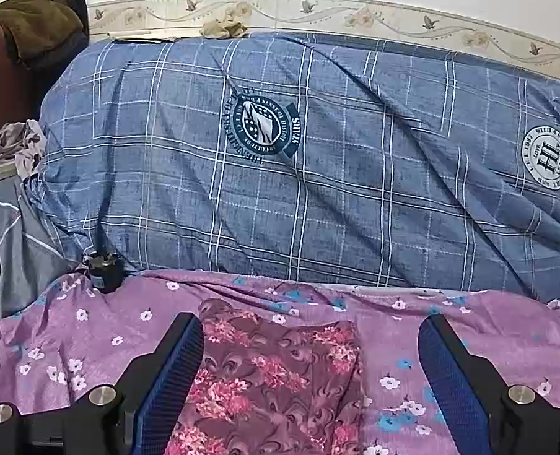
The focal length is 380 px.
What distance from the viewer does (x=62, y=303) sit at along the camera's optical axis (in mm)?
540

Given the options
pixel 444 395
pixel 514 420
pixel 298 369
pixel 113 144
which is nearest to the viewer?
pixel 514 420

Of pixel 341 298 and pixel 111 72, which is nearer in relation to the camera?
pixel 341 298

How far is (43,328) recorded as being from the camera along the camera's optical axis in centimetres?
48.9

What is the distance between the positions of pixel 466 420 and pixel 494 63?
81.5 centimetres

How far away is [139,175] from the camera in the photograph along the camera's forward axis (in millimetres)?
680

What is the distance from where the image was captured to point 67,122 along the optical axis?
684mm

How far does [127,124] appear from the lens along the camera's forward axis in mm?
676

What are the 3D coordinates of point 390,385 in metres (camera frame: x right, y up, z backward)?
(0.138, -0.202, -0.442)

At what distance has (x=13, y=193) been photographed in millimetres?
660

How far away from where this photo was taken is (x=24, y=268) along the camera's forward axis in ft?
1.816

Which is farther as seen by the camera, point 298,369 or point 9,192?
point 9,192

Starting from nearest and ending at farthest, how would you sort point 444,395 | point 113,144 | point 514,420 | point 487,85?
point 514,420 → point 444,395 → point 487,85 → point 113,144

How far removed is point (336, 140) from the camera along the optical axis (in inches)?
24.62

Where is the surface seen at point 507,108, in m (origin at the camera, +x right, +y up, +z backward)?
(0.422, 0.223, -0.595)

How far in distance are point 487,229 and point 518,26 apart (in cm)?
58.6

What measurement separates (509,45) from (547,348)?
725 millimetres

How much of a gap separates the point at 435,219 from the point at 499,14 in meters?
0.603

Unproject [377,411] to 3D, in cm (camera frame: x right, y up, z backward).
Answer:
(10.8, -21.1, -38.9)

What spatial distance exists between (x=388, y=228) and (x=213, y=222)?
0.979 ft

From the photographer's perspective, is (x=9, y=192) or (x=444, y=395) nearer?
(x=444, y=395)

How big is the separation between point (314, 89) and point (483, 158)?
32.0cm

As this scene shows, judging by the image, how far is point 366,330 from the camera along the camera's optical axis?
53.9 centimetres
